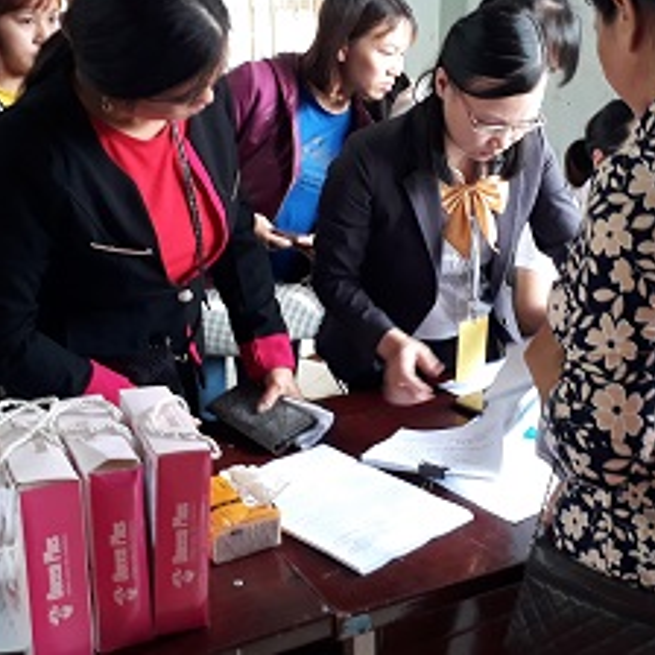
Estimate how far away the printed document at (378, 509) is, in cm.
112.3
